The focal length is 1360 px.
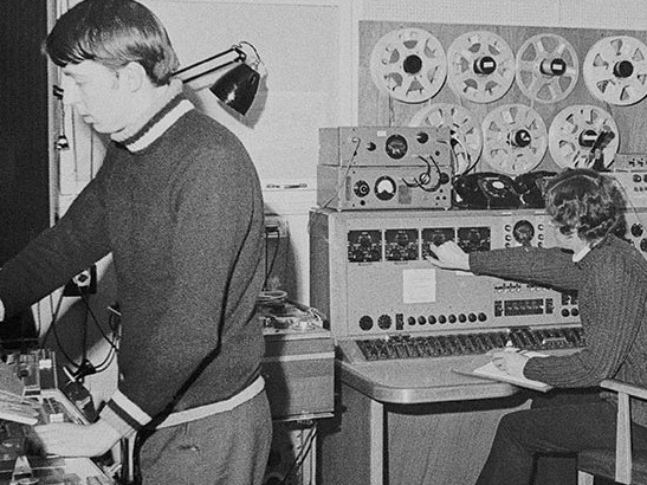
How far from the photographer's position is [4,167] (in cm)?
426

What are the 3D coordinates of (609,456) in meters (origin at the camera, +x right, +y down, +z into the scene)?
(0.92, 0.69, 4.28)

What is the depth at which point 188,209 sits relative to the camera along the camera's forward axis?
2659 millimetres

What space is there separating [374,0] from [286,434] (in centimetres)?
167

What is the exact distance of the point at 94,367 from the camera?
491 cm

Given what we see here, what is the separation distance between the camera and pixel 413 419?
5130 millimetres

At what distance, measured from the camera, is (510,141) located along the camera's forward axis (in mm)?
5432

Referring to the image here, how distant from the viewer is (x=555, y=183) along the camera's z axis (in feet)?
15.2

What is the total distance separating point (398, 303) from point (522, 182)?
70 cm

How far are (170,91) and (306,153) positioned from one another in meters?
2.42

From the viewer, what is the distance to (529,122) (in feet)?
17.9

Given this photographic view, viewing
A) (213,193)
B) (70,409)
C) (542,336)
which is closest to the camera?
(213,193)

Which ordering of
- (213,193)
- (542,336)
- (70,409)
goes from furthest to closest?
(542,336), (70,409), (213,193)

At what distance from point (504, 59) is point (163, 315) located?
308 cm

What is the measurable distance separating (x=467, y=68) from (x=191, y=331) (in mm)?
3002

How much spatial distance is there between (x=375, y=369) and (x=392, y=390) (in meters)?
0.26

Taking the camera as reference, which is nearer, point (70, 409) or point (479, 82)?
point (70, 409)

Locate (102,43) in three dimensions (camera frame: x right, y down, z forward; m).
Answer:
(-0.41, -0.37, 2.61)

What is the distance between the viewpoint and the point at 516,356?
4.46 meters

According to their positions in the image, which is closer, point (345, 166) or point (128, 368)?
point (128, 368)

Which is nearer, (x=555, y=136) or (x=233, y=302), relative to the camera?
(x=233, y=302)

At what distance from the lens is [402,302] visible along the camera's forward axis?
16.4ft

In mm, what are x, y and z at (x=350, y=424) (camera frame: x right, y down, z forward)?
(96, 639, 4781)
